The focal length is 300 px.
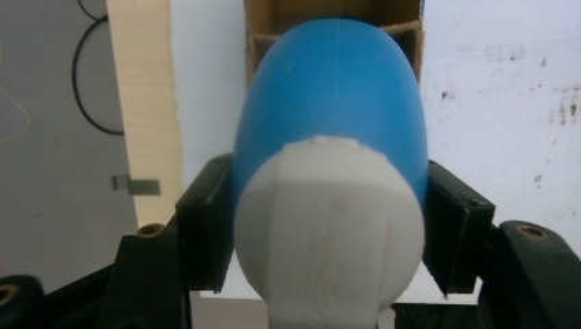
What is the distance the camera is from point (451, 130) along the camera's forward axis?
1.078 ft

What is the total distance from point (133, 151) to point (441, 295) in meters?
0.436

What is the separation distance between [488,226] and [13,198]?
1550 millimetres

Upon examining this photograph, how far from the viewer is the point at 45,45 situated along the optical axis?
3.313ft

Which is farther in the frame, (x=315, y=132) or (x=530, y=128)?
(x=530, y=128)

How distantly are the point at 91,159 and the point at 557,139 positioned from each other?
4.173 ft

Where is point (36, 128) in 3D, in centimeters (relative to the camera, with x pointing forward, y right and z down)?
(107.1, -92.4, -13.3)

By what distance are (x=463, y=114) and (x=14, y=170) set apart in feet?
4.806

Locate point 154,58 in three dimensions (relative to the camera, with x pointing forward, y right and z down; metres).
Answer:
(0.358, -0.165, -0.129)

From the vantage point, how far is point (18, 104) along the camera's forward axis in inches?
41.69

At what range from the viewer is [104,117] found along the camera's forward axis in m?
1.044

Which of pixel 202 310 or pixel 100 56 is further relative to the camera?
pixel 202 310

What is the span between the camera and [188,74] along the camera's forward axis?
0.344 m

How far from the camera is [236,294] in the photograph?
1.281ft

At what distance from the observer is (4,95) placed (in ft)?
3.461

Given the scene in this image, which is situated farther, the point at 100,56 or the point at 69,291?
the point at 100,56

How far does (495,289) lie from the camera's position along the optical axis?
69 millimetres

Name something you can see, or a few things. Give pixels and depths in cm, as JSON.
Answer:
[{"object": "bottle", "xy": [332, 103], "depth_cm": 7.2}]
